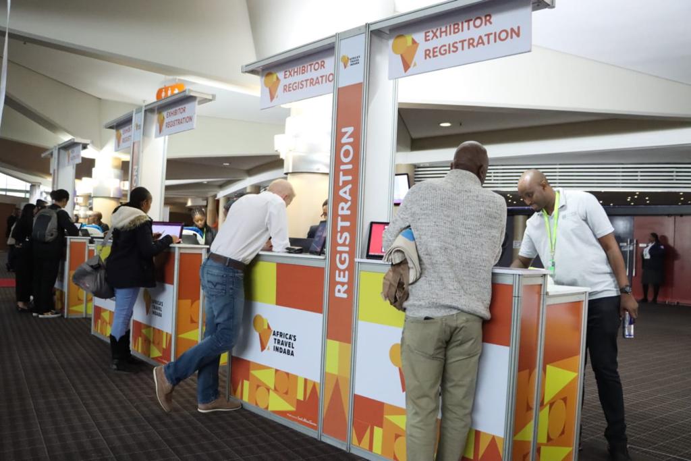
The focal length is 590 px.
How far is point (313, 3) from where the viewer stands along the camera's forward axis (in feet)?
25.0

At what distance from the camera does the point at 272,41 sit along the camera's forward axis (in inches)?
323

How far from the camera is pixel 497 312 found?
2.42 meters

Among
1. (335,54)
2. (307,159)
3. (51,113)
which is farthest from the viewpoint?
(51,113)

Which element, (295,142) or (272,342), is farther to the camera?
(295,142)

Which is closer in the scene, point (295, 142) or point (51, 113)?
point (295, 142)

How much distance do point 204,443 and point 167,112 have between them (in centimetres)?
480

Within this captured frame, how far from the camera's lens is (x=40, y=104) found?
39.6ft

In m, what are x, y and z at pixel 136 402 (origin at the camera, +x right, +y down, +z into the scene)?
(-1.37, 1.13, 3.85)

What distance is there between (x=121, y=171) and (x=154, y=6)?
23.8 ft

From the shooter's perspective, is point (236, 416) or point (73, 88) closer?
point (236, 416)

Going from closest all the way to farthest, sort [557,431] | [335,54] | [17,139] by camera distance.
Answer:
[557,431] → [335,54] → [17,139]

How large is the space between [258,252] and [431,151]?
31.6ft

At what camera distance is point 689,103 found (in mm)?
8289

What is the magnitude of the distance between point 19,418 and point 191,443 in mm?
1129

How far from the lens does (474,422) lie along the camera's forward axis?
2490 millimetres

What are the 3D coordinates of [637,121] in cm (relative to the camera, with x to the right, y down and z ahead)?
(480, -179, 967)

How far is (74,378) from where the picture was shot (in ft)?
14.4

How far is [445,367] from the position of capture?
2.35 meters

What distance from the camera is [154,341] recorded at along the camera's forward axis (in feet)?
16.3

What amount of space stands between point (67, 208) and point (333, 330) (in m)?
9.34

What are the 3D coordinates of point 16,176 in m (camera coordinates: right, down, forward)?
(-16.29, -2.67, 29.11)

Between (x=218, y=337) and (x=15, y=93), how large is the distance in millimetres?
10183
